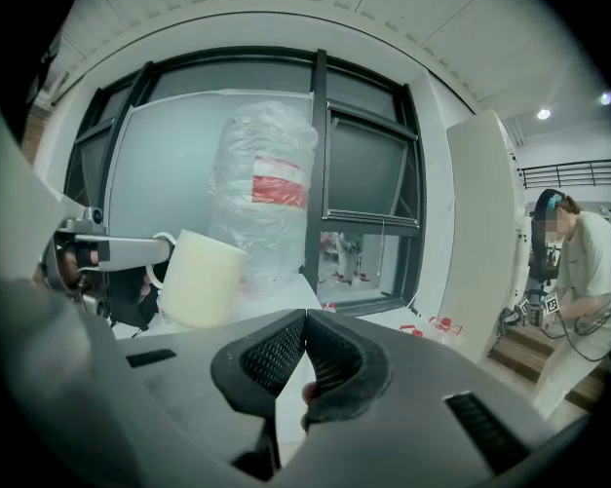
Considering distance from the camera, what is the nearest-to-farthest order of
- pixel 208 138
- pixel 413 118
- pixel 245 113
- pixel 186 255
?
1. pixel 186 255
2. pixel 245 113
3. pixel 208 138
4. pixel 413 118

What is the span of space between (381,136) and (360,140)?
24.6 cm

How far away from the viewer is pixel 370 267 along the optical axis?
52.96 inches

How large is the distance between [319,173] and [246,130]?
632 millimetres

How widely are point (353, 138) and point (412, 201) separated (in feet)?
2.369

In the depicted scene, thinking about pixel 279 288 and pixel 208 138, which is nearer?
pixel 279 288

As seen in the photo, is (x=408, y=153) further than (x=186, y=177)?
Yes

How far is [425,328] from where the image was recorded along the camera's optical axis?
72.2 cm

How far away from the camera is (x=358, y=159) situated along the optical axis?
1.011m

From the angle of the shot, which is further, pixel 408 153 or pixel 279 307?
pixel 408 153

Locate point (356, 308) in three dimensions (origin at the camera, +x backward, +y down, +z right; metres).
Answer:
(-1.096, 0.519, 0.405)

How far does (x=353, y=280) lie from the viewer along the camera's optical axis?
1.321 metres

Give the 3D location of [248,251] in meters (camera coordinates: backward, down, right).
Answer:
(-0.292, 0.017, -0.119)

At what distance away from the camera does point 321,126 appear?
782mm

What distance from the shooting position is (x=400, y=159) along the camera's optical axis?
108.6cm

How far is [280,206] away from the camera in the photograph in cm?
29.6

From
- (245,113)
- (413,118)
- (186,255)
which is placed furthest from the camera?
(413,118)

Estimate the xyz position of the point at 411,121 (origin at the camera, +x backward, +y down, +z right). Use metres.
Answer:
(-0.937, -1.150, 1.014)

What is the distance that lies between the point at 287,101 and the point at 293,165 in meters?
1.011

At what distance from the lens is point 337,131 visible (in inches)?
36.86

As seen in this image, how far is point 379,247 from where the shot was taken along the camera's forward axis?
1.337 meters

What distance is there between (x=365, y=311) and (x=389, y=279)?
20.30 inches

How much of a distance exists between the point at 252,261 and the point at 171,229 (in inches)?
37.29
